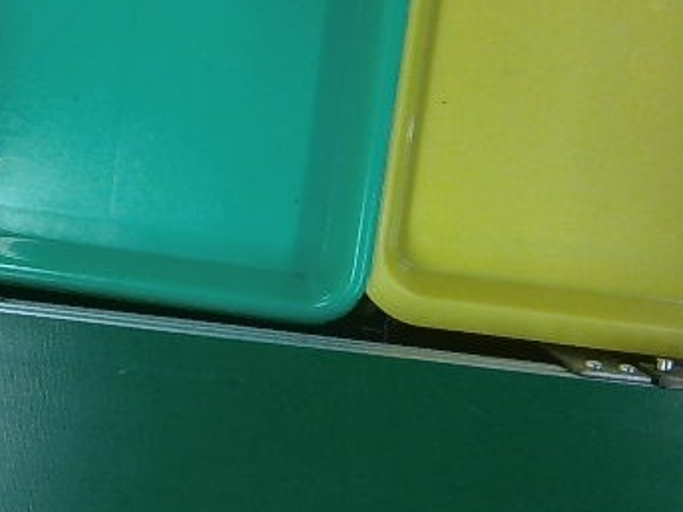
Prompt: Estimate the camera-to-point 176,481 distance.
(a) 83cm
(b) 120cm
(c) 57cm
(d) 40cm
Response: d

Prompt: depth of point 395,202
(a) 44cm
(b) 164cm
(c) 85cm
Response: a

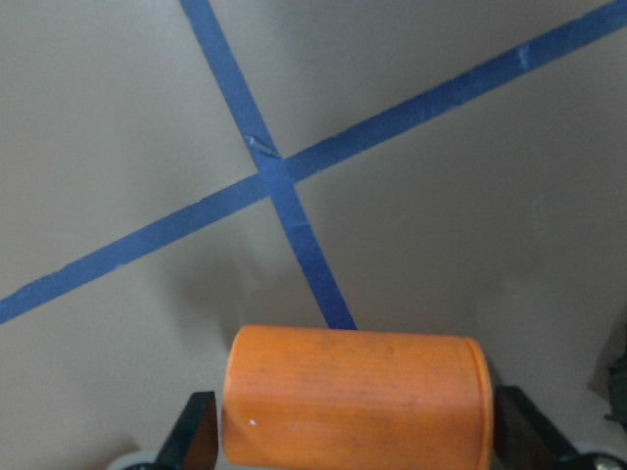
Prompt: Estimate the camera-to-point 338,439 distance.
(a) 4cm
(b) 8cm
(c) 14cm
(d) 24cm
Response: c

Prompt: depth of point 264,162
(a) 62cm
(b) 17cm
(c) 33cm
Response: b

